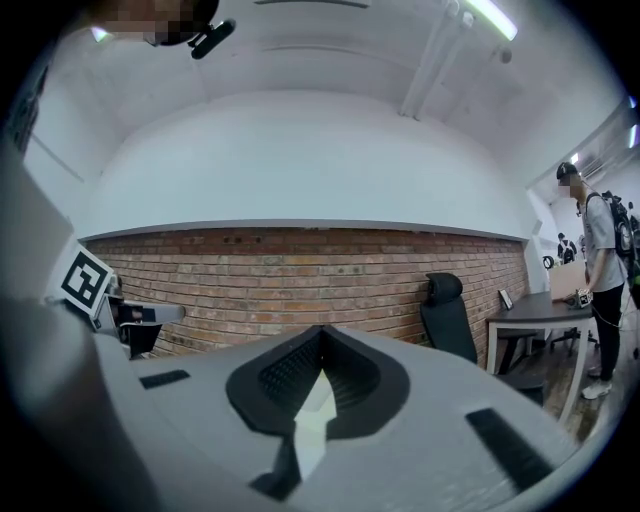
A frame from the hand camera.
Query: distance from camera to pixel <248, 206> (inches)? Reply in plain English.
Result: Somewhere near 27.0 inches.
Query: Measure how far pixel <420, 352> and pixel <228, 293> are from each other. Answer in inches. Reply in plain English.
Result: ~32.9 inches
Query: In this picture, how far from the camera is pixel <263, 292> (inches)? Reply in plain English.
Result: Approximately 27.9 inches.
Query: Under 40 inches from the camera, pixel <274, 185>?
Result: yep
Query: Estimate the true distance between pixel <248, 206> and pixel <437, 181>. Answer in inches. Reply in plain English.
Result: Roughly 49.9 inches.
